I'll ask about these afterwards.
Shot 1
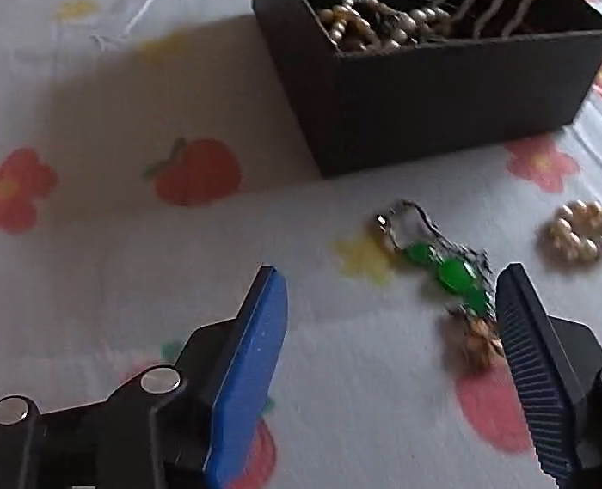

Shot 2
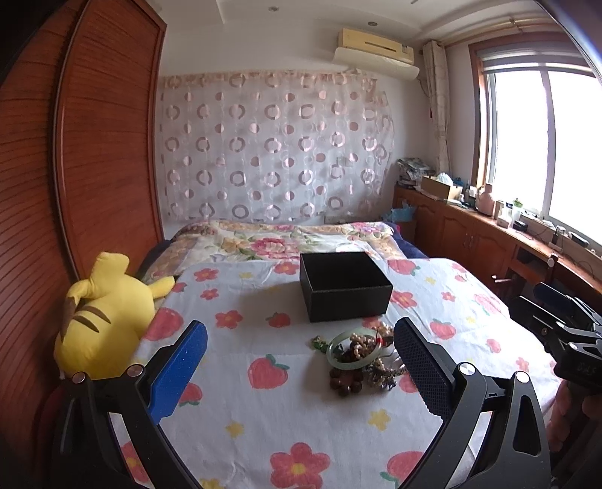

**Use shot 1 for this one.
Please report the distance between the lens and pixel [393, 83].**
around 166 mm

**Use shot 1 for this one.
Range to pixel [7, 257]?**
around 170 mm

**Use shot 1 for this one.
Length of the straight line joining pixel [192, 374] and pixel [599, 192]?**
around 187 mm

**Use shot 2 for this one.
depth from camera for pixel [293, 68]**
around 1640 mm

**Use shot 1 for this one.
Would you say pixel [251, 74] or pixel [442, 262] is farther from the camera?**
pixel [251, 74]

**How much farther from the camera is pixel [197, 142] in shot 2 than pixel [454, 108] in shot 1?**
1618 mm

